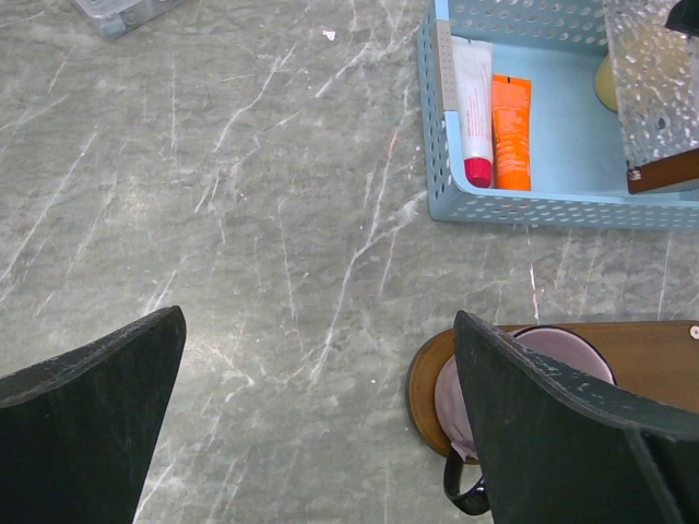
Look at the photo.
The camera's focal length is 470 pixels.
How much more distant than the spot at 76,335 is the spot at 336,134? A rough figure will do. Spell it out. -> Three inches.
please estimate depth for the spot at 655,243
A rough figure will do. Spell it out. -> Eighteen inches.
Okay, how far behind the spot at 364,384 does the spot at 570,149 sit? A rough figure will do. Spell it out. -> Four inches.
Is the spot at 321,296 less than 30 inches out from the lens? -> Yes.
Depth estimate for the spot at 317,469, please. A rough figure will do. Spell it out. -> Fourteen inches.
